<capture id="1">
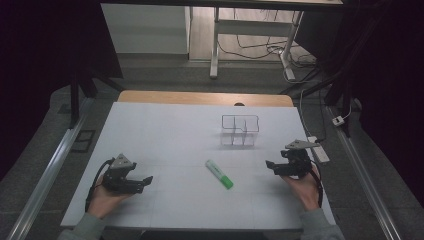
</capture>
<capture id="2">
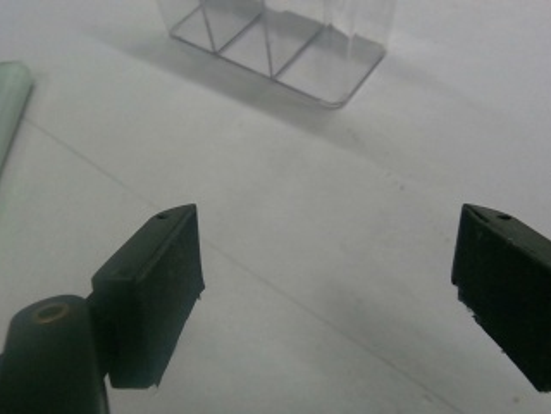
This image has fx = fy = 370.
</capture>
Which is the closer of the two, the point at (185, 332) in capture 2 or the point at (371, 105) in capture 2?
the point at (185, 332) in capture 2
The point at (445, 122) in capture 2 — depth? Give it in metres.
about 0.185 m
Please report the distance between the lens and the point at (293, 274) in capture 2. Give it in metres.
about 0.153 m
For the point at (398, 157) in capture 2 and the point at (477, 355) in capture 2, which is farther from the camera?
the point at (398, 157) in capture 2
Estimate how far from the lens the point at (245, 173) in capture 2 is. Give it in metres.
about 0.180 m
